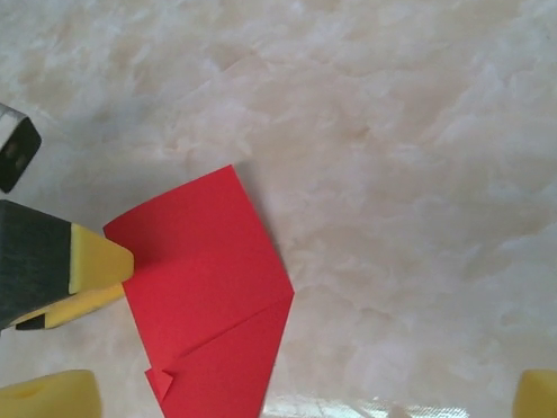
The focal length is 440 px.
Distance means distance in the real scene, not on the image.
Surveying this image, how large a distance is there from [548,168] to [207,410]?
0.236 m

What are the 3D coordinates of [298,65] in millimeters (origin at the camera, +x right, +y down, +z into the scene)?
(16, -108, 338)

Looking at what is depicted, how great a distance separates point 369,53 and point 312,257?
0.154 meters

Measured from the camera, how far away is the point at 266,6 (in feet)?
1.248

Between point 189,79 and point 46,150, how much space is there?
154 mm

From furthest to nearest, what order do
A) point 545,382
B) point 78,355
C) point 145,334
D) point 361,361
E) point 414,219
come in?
point 78,355 > point 145,334 > point 414,219 > point 361,361 > point 545,382

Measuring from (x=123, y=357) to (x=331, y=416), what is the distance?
0.483 ft

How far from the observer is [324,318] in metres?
0.251

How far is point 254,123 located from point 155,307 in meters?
0.147

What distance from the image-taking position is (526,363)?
7.90 inches

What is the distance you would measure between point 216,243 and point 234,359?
2.92 inches

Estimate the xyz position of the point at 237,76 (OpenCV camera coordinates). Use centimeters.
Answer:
(-3.2, -10.6, 35.9)

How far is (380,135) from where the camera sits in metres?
0.285

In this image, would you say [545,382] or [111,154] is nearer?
[545,382]

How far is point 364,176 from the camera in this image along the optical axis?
0.277 m

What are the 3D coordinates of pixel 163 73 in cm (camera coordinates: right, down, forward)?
(-10.0, -11.8, 39.7)

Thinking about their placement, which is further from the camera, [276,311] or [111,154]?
[111,154]

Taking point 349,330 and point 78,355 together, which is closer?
point 349,330

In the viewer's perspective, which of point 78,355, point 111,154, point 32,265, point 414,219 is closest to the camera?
point 32,265

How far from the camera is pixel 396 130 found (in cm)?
28.2

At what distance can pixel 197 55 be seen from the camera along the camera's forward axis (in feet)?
1.278

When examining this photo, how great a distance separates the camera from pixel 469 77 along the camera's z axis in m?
0.276

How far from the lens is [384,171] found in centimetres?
27.3
